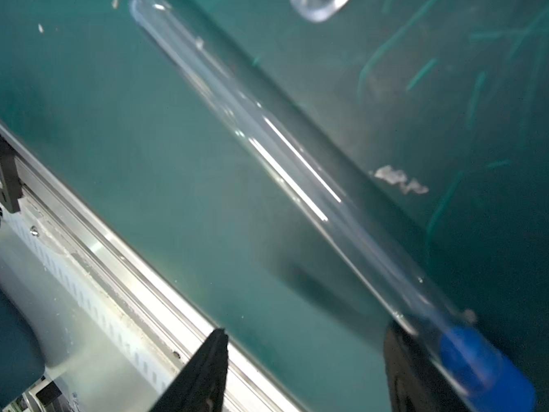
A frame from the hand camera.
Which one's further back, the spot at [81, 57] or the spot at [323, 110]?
The spot at [81, 57] is the more distant one.

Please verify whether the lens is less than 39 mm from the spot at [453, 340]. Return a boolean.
false

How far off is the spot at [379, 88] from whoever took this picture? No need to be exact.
Roughly 71 mm from the viewpoint.

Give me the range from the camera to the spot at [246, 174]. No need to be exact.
Looks like 109 mm.

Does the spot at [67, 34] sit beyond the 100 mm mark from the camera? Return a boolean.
true

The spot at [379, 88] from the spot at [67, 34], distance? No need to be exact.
That's roughly 157 mm.

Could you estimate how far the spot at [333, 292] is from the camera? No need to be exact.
The spot at [333, 292] sits about 106 mm away.

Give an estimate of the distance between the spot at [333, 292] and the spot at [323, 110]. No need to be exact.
That's roughly 63 mm.

